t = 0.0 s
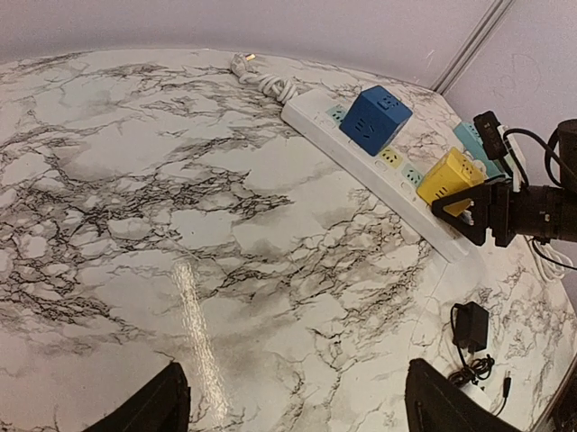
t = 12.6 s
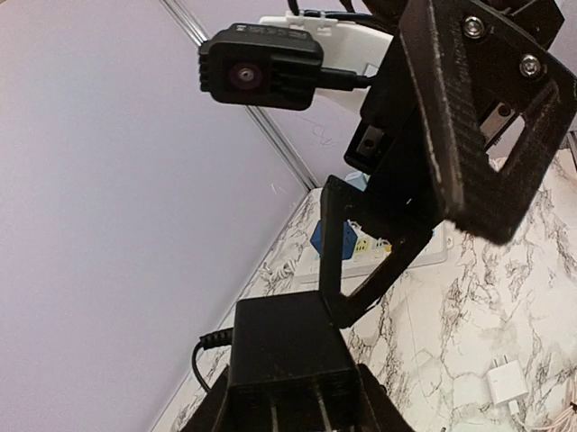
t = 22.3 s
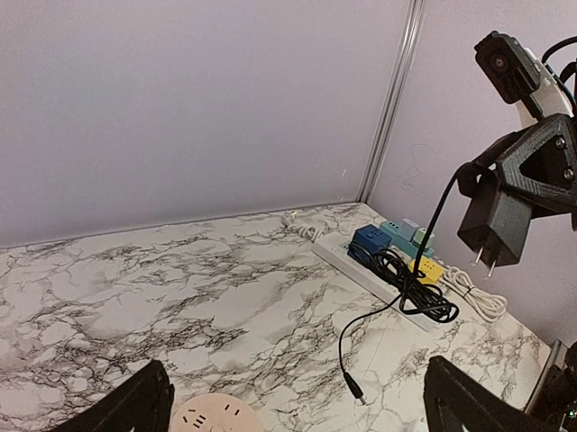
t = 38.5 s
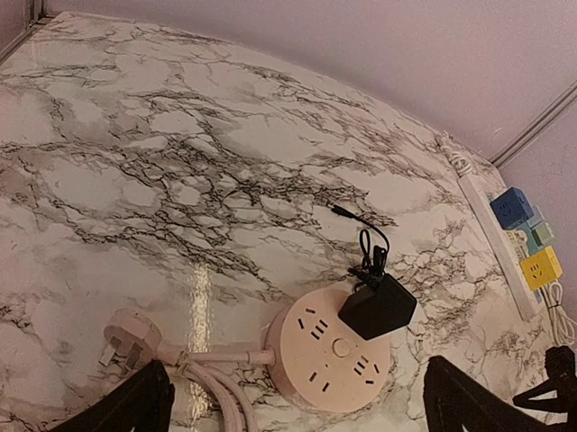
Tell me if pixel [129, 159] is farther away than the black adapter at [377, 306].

yes

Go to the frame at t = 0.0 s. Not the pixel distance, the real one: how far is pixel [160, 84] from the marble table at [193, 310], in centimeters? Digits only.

30.1

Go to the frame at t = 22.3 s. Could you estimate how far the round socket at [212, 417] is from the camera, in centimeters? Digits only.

27.8

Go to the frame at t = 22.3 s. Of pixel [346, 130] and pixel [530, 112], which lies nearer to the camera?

pixel [530, 112]

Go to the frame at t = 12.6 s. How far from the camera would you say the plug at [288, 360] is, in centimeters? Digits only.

7.6

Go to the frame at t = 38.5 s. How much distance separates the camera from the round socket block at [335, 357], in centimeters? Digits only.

21.0

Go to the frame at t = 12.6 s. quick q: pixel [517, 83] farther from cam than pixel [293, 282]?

no

